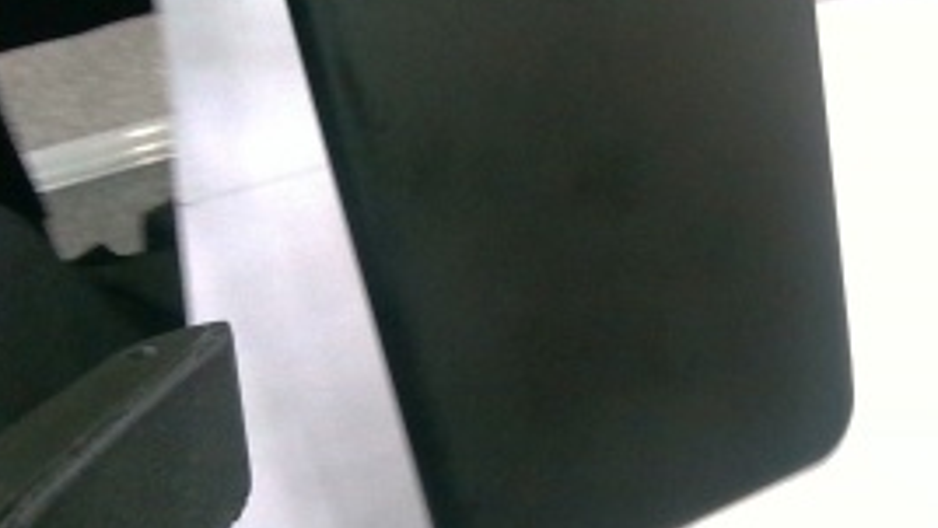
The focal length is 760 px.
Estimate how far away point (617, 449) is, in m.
0.11
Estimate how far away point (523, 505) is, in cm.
11.1
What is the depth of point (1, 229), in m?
0.28
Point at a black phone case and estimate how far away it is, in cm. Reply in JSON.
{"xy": [558, 40], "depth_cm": 10.1}
